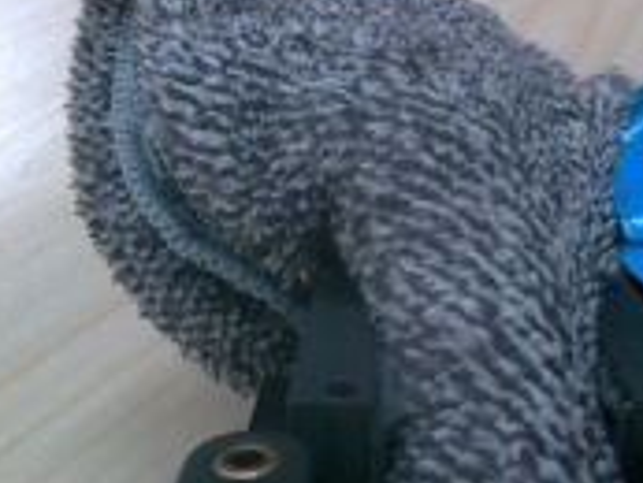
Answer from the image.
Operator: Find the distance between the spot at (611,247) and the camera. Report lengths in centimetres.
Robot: 10 centimetres
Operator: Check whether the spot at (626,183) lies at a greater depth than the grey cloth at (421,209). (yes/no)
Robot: yes
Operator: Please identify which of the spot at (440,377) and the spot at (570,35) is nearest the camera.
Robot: the spot at (440,377)
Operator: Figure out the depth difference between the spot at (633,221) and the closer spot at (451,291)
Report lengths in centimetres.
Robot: 3 centimetres
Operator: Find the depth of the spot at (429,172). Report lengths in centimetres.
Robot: 9 centimetres
